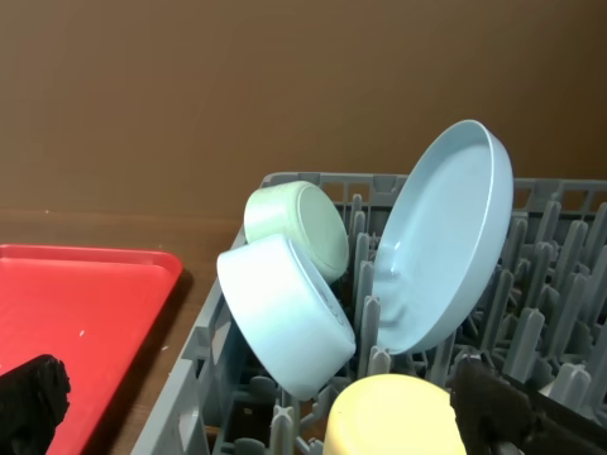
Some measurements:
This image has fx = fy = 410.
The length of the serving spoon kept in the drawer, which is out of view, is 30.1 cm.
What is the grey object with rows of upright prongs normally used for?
It is normally used for holding dishes while they are washed or dried.

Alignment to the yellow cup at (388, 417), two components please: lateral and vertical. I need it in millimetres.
Right 51 millimeters, then down 62 millimeters

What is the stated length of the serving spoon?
It is 30.1 cm.

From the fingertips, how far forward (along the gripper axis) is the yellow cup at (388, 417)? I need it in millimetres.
42 millimeters

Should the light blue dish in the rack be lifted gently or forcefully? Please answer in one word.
Gently.

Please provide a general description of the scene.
A grey dish rack holds several pieces of pastel-coloured tableware, tilted or resting among its upright prongs. A red tray lies on a brown surface to the left, and a plain brown background is visible behind. Dark parts, apparently belonging to a gripper, appear at the lower edges of the view.

